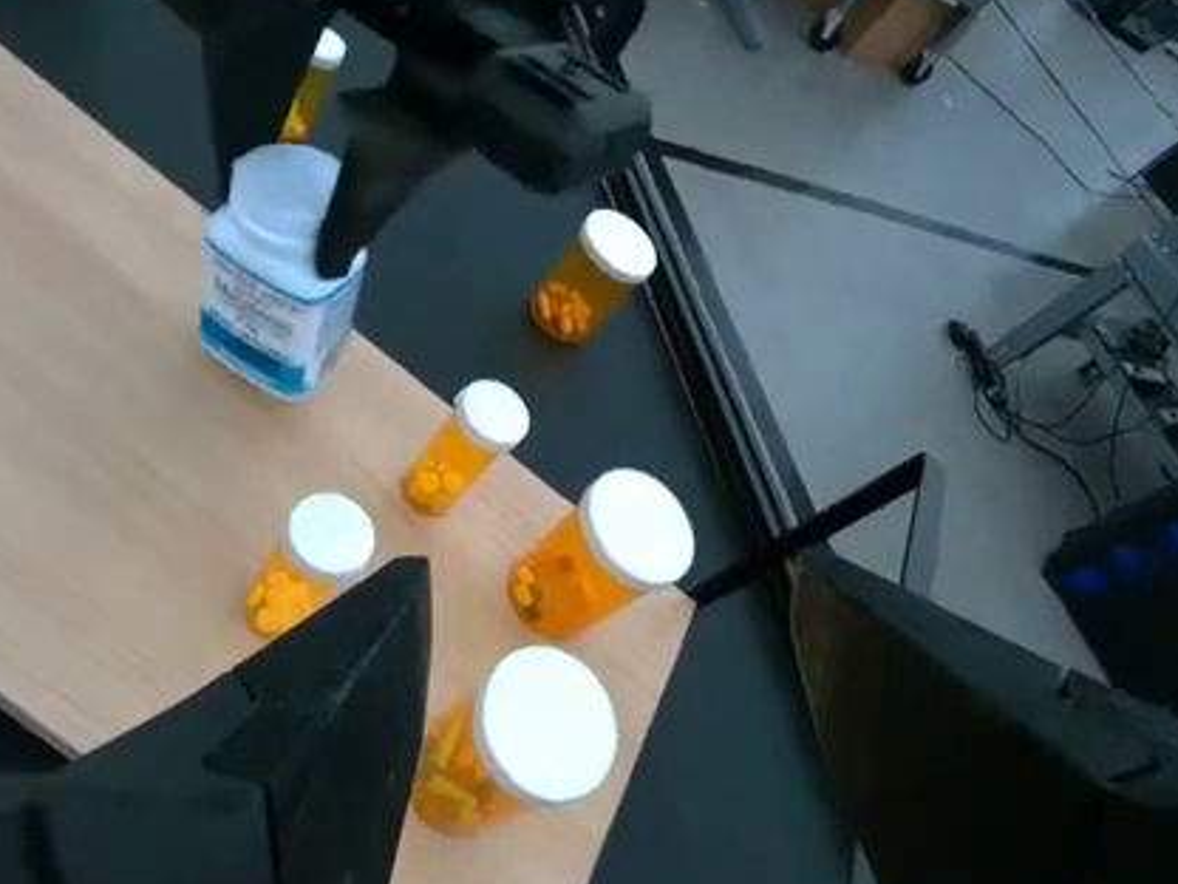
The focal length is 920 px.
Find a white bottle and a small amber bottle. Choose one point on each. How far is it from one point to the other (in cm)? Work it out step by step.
White bottle: at (276, 324), depth ≈ 31.0 cm
Small amber bottle: at (522, 749), depth ≈ 25.5 cm
Difference across the image ≈ 15.0 cm
Depth difference = 31.0 - 25.5 = 5.5 cm
Straight-line distance = sqrt(difference across the image^2 + depth difference^2) = sqrt(15.0^2 + 5.5^2) = 16.0 cm
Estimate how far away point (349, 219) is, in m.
0.278
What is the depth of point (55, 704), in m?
0.264
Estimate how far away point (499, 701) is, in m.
0.260
